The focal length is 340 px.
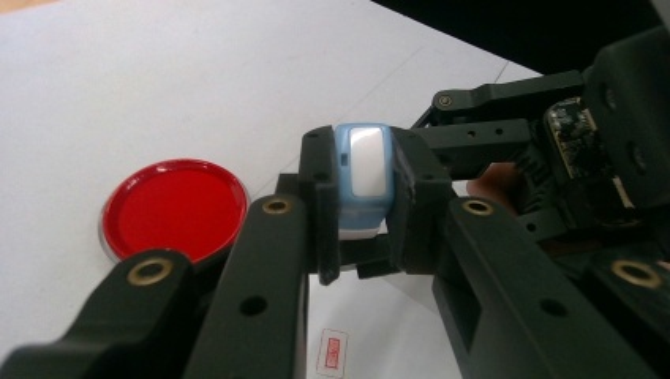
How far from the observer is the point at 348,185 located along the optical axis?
3.91 inches

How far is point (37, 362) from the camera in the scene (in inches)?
1.56

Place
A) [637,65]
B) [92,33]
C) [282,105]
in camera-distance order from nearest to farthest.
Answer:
[637,65] < [282,105] < [92,33]

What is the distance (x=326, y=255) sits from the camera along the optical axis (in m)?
0.090

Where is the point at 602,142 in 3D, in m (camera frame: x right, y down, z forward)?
(0.089, -0.015, 0.112)

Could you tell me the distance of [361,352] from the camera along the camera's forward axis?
0.172m

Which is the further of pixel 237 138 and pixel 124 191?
pixel 237 138

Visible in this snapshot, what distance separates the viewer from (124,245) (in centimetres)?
17.2

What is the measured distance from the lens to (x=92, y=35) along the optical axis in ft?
1.025

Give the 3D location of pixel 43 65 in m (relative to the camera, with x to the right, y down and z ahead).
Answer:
(-0.233, -0.099, 0.273)

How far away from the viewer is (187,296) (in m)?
0.062

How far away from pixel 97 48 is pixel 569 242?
1.222ft

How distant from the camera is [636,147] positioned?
8.8 cm

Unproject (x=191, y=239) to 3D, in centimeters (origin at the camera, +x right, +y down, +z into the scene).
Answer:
(-7.5, 2.7, 18.2)

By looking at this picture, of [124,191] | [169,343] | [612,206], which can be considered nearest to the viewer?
[169,343]

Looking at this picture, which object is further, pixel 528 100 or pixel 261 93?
pixel 261 93

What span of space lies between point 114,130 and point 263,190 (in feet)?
0.384

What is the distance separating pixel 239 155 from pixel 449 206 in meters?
0.192

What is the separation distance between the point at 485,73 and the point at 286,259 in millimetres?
401

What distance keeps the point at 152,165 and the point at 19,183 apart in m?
0.077

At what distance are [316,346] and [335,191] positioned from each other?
0.116 m

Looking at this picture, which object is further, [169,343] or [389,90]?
[389,90]

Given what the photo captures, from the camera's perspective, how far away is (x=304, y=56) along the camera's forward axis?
0.351 metres
